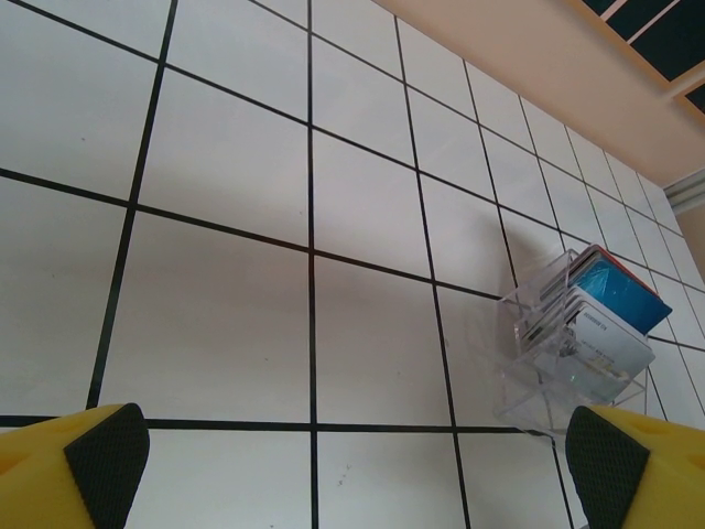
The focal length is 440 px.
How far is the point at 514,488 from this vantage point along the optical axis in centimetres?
27.8

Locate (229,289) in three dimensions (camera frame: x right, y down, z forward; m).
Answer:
(-0.062, 0.011, 0.222)

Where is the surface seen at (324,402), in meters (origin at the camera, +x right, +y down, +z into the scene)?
(-0.014, 0.071, 0.227)

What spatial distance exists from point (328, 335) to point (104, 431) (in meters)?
0.170

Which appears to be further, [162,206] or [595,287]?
[595,287]

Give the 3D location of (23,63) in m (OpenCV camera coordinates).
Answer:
(-0.158, -0.098, 0.208)

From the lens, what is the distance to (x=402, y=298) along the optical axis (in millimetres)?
289

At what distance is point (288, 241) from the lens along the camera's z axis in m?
0.255

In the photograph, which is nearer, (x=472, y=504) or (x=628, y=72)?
(x=472, y=504)

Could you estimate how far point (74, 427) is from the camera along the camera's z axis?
0.258 feet

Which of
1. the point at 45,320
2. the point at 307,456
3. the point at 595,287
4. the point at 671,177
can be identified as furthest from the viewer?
the point at 671,177

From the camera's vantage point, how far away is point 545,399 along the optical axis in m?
0.328

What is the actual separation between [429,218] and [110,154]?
0.722ft

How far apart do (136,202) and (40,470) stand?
17.1 centimetres

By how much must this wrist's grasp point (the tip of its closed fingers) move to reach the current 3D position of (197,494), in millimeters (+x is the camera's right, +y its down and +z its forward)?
(-64, 59, 84)

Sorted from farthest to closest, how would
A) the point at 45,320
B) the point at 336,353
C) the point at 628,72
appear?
the point at 628,72 > the point at 336,353 > the point at 45,320

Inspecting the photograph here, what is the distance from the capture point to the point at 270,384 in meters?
0.215

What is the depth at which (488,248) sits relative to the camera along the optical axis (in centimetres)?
37.0

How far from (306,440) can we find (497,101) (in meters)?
0.439

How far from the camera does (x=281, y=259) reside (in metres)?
0.248

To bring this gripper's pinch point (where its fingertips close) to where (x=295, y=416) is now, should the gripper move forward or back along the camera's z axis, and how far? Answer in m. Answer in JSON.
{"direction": "forward", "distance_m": 0.122}

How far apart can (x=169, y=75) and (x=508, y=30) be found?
385 mm

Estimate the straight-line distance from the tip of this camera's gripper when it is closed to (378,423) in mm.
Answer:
156

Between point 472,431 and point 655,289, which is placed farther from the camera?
point 655,289

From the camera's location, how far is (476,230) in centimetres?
37.0

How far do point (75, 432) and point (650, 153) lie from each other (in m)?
0.821

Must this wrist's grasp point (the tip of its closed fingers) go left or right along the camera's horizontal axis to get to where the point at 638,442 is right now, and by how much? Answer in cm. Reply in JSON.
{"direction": "right", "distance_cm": 4.6}
